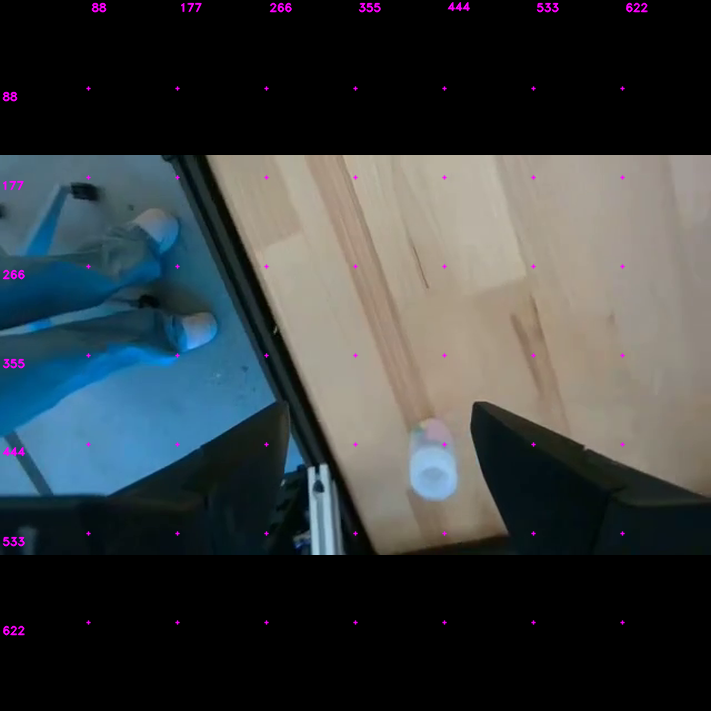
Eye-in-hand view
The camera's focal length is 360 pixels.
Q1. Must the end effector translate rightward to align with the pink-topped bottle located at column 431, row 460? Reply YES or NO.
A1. YES

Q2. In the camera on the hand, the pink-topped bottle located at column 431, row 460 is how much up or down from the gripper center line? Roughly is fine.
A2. 0.10 m down

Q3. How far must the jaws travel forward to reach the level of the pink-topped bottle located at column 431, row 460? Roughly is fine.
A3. ~0.11 m

